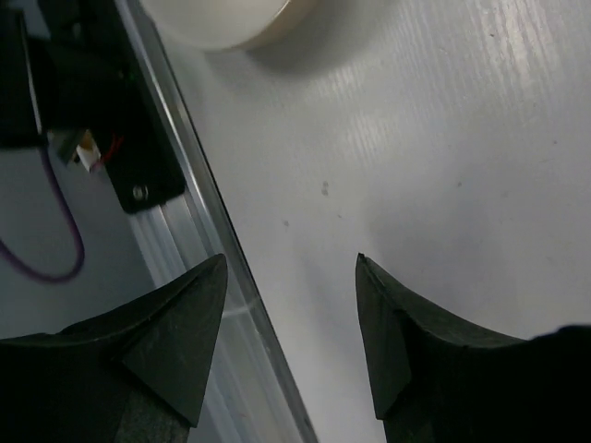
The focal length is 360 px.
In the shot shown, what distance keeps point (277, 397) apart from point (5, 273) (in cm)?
38.0

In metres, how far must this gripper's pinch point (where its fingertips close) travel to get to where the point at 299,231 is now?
0.115

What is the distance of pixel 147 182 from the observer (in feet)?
0.978

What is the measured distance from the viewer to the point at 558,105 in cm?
18.3

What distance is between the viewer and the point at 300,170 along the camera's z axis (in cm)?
25.2

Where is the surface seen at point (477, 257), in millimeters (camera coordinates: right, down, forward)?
(105, 22, 217)

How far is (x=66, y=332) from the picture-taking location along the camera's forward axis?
72 mm

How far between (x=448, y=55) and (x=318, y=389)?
25.4 cm

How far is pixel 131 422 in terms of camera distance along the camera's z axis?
7.3 centimetres

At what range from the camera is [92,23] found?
280mm

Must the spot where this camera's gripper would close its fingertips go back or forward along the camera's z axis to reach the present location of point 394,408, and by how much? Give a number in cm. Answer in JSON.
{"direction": "back", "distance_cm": 6.5}

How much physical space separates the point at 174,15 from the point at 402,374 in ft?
0.698

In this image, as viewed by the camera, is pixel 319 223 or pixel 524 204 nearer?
pixel 524 204

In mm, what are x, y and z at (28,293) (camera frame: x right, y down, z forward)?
(-331, 88, 433)

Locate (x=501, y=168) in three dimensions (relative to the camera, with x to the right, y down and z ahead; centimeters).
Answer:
(11.0, -2.9, 20.0)

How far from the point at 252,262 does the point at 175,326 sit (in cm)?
19.6

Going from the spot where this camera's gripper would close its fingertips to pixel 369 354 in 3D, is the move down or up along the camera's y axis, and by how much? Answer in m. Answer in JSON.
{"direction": "down", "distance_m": 0.025}

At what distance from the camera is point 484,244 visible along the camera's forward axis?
0.214 m

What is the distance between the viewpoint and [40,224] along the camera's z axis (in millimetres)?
393

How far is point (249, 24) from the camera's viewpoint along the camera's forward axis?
17.8cm

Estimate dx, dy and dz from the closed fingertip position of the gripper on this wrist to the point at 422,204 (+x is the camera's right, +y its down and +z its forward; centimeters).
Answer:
(7.9, -2.8, 7.4)

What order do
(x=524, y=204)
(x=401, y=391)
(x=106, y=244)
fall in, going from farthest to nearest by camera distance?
(x=106, y=244) > (x=524, y=204) > (x=401, y=391)

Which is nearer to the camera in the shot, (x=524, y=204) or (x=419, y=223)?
(x=524, y=204)

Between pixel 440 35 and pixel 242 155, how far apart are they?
0.149 m

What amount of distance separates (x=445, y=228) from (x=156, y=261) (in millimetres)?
246

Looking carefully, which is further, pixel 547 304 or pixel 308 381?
pixel 308 381

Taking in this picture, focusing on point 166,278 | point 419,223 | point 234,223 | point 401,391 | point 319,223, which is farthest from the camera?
point 166,278
